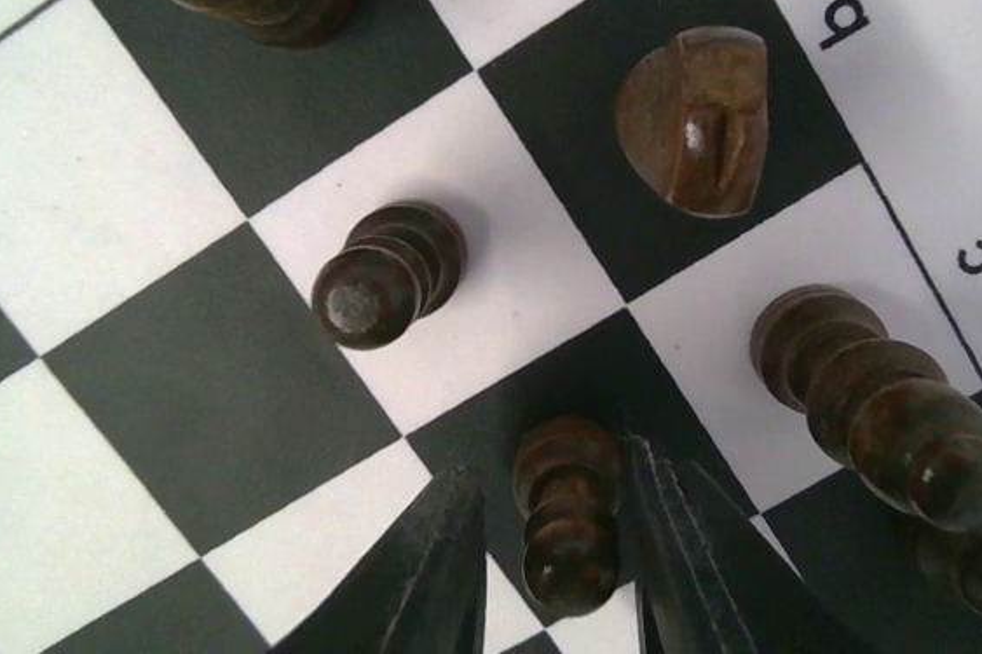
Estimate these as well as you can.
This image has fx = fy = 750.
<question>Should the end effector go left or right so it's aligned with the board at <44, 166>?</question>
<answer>left</answer>
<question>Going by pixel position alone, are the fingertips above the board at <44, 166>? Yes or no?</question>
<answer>no</answer>
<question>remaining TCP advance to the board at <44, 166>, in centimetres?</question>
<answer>about 2.1 centimetres</answer>
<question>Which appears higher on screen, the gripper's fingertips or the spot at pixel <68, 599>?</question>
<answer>the gripper's fingertips</answer>
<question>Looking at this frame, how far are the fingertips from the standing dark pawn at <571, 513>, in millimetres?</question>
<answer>about 10 millimetres</answer>
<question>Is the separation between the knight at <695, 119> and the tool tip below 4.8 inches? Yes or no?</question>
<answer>yes</answer>
